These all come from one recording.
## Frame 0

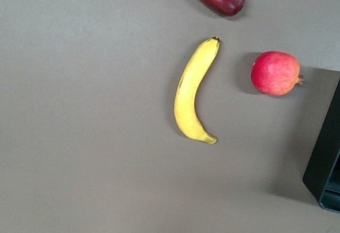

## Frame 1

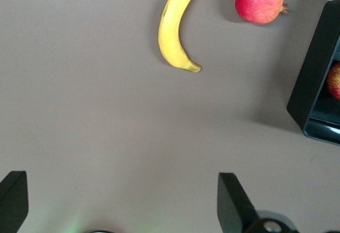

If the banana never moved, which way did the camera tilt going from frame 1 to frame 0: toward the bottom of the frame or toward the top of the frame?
toward the top of the frame
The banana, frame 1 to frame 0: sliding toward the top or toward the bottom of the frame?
toward the bottom
